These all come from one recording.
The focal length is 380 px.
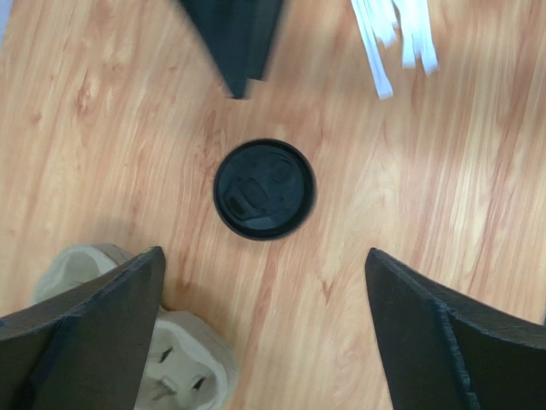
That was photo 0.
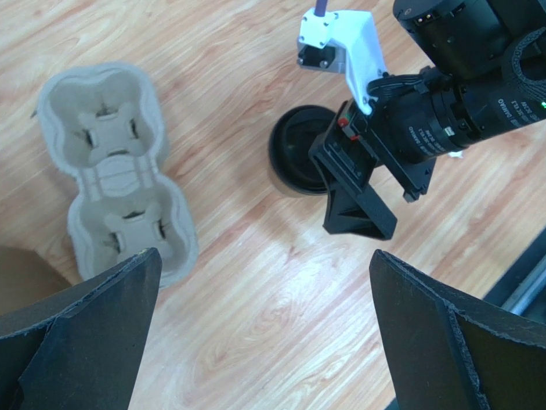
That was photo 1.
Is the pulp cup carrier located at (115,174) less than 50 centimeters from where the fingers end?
Yes.
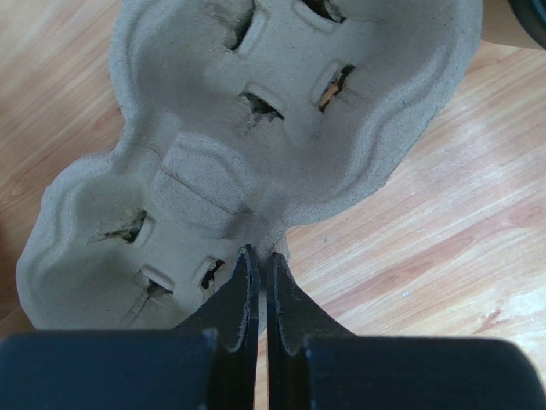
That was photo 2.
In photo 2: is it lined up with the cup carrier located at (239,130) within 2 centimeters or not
No.
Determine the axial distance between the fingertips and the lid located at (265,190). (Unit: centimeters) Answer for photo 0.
About 13.3 centimeters.
